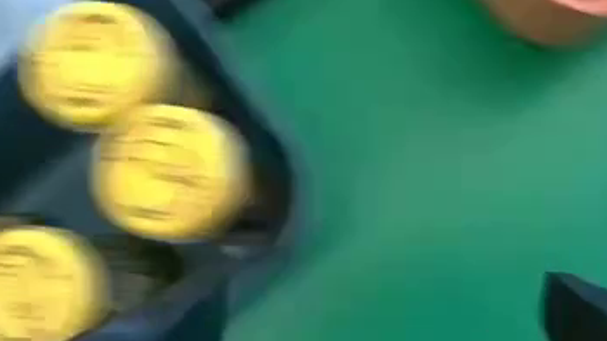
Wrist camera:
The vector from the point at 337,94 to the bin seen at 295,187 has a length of 4.0in.
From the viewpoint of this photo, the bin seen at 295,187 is 9.2in away.
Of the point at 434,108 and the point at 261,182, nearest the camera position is the point at 261,182.
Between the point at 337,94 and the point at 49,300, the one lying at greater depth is the point at 337,94.
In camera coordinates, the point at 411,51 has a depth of 12.4in.
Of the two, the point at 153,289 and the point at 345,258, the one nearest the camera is the point at 153,289.
